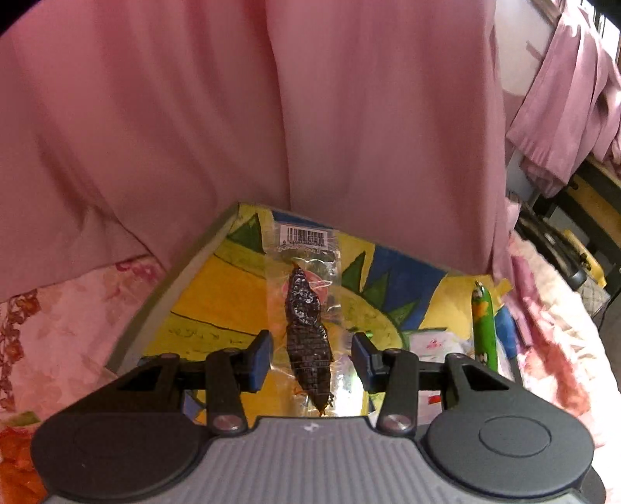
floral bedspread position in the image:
[70, 310]
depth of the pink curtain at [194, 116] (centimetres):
25.3
